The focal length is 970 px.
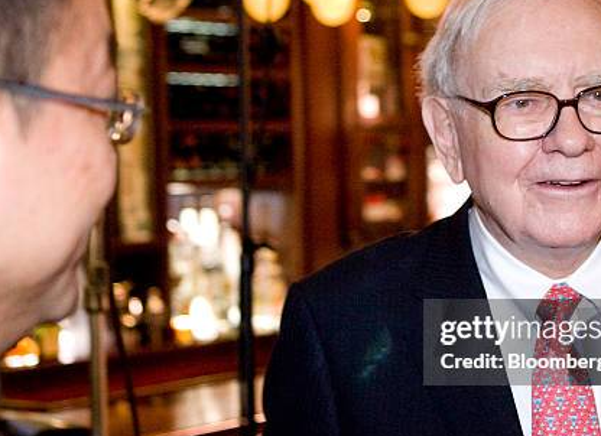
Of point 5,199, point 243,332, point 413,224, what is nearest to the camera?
point 5,199

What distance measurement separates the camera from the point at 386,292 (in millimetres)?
1587

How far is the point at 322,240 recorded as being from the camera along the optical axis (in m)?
6.13

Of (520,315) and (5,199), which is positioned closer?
(5,199)

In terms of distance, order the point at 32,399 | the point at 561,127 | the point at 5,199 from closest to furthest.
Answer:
the point at 5,199 → the point at 561,127 → the point at 32,399

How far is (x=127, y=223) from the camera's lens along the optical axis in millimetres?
5313

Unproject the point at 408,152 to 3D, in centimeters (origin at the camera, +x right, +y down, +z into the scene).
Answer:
(75, -46, 675)

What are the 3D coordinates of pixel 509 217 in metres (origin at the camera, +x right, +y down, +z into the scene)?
(0.32, 0.00, 1.47)

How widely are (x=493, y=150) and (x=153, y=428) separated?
6.19 ft

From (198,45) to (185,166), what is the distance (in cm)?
72

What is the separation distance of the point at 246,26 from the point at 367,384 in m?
1.25

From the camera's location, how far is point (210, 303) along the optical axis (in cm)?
550

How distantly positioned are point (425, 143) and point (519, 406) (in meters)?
5.46

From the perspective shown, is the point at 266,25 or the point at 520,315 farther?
the point at 266,25

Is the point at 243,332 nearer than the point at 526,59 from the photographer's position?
No

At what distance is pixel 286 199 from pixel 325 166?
329 millimetres

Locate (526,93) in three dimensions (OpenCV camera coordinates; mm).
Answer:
(339, -188, 1441)

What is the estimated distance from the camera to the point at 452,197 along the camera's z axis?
6.83 metres

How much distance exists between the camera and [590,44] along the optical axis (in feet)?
4.76

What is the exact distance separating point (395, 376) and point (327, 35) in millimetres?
4806

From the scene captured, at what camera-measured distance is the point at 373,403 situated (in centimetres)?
150

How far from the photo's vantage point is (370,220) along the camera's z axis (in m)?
6.48

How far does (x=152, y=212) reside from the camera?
17.5 feet
